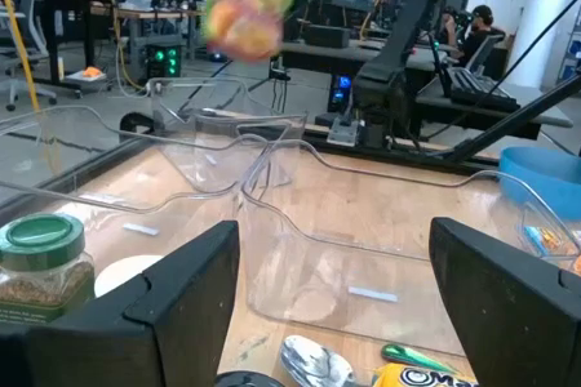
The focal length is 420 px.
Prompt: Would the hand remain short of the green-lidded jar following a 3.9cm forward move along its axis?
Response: Yes

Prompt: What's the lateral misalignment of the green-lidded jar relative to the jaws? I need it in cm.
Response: Left: 15.0cm

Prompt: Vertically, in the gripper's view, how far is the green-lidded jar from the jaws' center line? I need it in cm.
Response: Down: 8.9cm

